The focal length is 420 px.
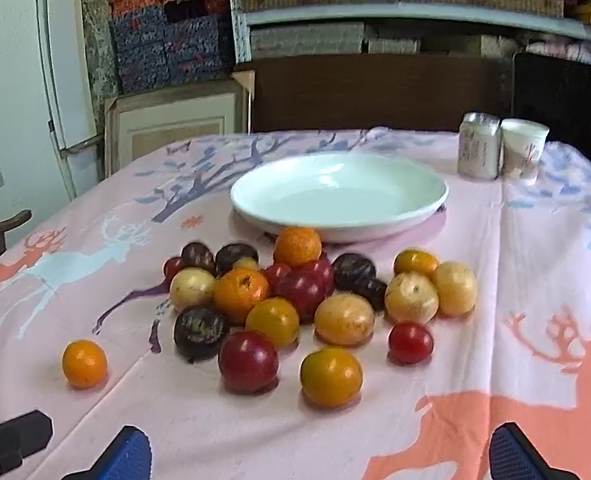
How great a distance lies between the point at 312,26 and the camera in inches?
52.65

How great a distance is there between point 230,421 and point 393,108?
4.103 ft

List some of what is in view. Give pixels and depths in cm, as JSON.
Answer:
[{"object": "pink tablecloth", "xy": [525, 253], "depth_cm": 37.9}]

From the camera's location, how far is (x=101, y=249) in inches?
18.78

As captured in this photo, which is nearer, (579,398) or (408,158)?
(579,398)

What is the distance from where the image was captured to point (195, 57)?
1531 mm

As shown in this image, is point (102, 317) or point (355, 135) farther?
point (355, 135)

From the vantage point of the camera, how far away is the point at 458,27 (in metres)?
1.266

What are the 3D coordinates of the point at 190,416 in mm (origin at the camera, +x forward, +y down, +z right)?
(249, 111, -69)

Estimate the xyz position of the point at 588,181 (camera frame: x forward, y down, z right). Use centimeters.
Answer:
(54.2, -11.1, 45.1)

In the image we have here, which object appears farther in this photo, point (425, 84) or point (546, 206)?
point (425, 84)

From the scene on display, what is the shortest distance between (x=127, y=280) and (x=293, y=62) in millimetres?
1161

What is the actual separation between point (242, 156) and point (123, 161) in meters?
1.047

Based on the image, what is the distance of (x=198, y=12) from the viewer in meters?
1.545

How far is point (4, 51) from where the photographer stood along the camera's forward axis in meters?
1.118

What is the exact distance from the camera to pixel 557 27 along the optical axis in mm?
1050

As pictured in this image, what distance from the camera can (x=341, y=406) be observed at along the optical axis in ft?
0.800

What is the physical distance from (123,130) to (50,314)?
138.4 cm
